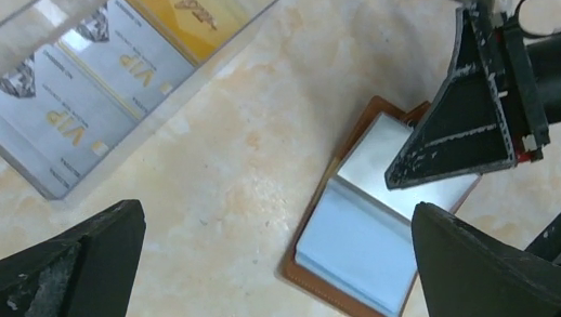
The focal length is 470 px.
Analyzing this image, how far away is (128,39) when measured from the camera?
0.329m

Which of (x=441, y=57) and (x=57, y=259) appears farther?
(x=441, y=57)

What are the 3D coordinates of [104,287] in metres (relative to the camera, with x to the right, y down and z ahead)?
(-0.044, 0.032, 0.116)

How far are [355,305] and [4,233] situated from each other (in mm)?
241

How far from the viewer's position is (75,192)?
0.961 ft

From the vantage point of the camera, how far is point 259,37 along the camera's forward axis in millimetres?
374

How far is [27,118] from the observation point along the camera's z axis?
11.73 inches

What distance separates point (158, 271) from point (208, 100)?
128mm

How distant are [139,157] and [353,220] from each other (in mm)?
163

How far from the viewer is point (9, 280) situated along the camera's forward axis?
8.2 centimetres

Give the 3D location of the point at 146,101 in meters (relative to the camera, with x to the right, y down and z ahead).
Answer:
(-0.093, -0.040, 0.322)

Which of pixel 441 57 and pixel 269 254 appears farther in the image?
pixel 441 57

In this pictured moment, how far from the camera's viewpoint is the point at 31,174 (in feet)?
0.948

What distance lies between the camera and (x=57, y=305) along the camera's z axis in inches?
3.63

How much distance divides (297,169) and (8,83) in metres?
0.208

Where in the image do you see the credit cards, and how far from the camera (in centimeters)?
(104,69), 31.8 centimeters

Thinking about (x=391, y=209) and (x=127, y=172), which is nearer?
(x=127, y=172)

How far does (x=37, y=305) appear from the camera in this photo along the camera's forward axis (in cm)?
8.5
